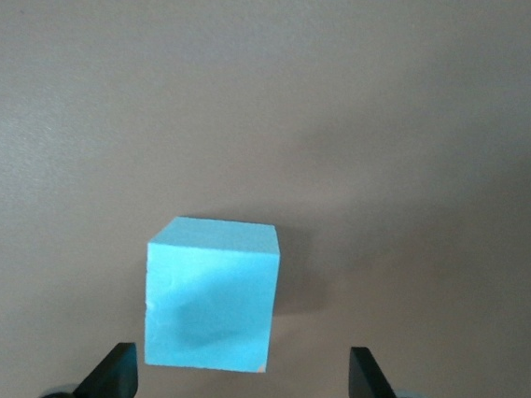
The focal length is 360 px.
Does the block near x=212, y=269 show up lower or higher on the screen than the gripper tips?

The block near x=212, y=269 is higher in the camera image.

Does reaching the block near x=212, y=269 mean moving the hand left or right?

Left, I think.

